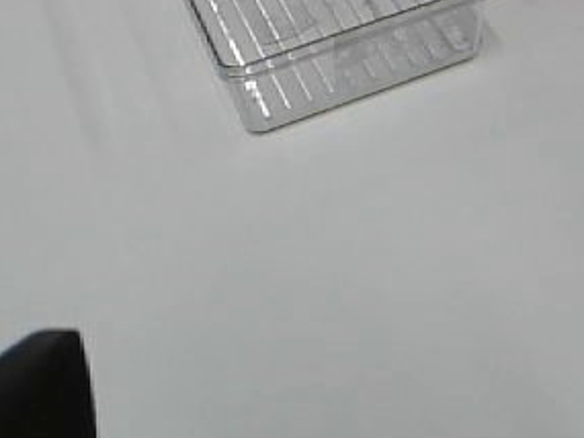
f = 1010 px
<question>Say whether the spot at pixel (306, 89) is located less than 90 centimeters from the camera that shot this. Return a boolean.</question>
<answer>True</answer>
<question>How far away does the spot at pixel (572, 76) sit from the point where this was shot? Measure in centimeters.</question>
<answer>47.5 centimeters.</answer>
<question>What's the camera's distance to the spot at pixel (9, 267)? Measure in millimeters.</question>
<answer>451 millimeters.</answer>
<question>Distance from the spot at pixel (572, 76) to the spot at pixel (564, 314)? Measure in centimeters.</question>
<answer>13.3 centimeters.</answer>
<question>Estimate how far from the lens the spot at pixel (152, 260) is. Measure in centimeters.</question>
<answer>44.3 centimeters.</answer>
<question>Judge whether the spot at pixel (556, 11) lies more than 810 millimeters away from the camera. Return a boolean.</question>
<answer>False</answer>
